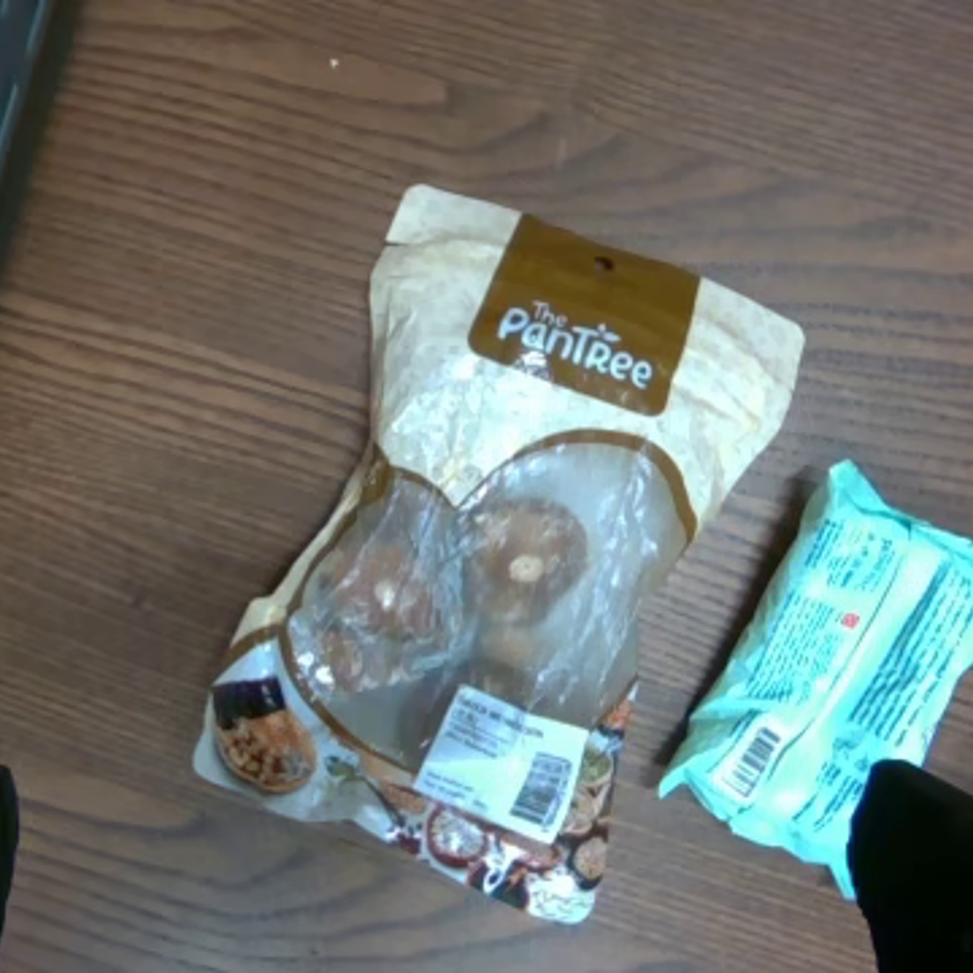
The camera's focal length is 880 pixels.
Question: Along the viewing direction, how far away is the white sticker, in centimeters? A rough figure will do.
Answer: About 28cm.

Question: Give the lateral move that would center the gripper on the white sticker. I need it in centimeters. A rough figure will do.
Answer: 3cm to the right.

